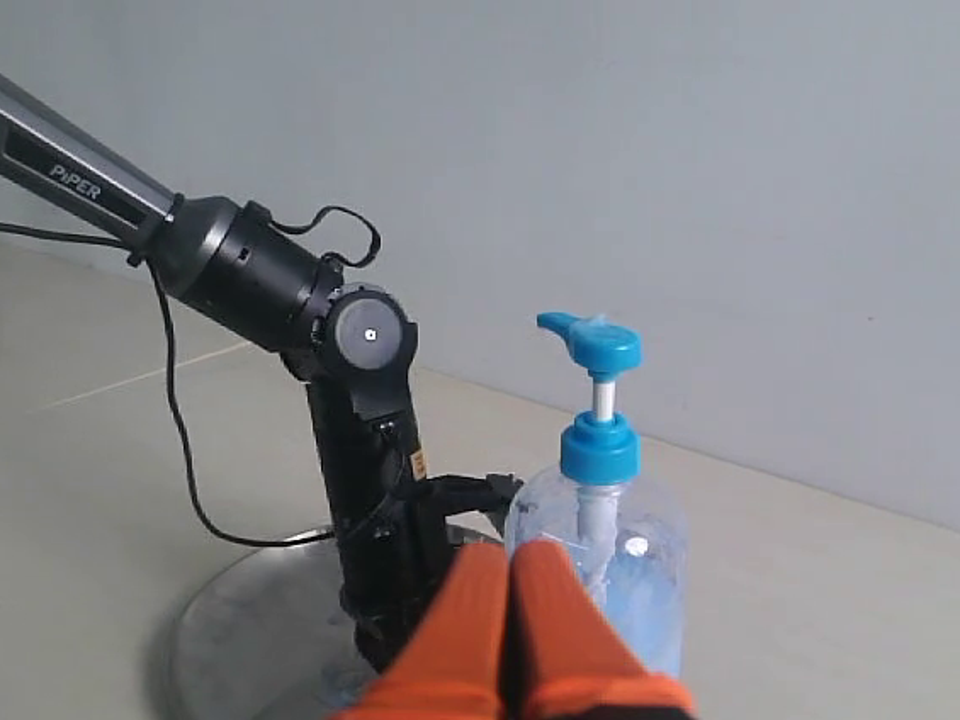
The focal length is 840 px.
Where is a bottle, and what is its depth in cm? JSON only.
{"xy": [621, 525], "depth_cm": 38.6}
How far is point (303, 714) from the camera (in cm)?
51.0
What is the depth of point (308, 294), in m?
0.43
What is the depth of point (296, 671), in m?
0.54
